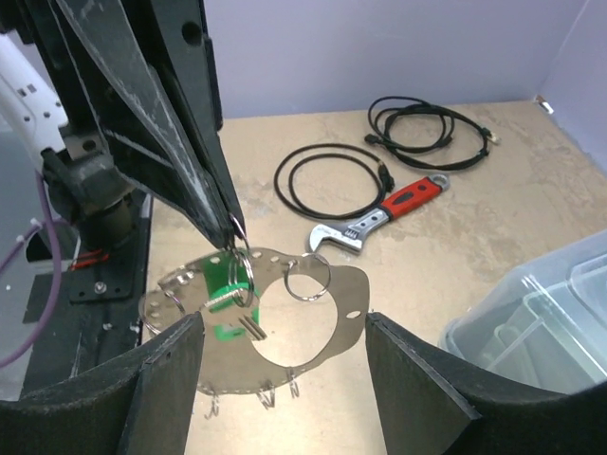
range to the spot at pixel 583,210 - 0.62 m
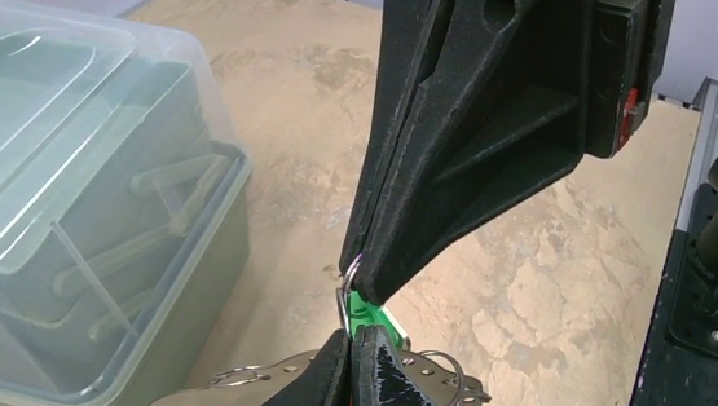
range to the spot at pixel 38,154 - 0.27 m
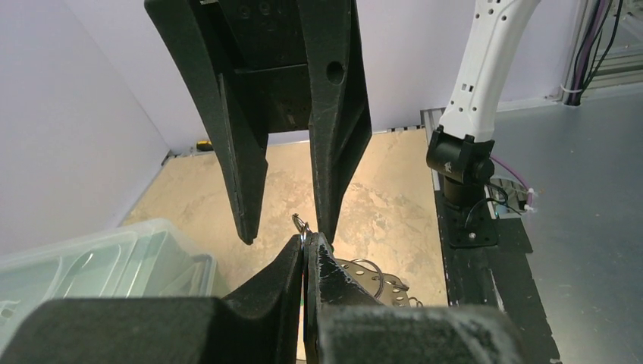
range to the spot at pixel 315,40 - 0.13 m
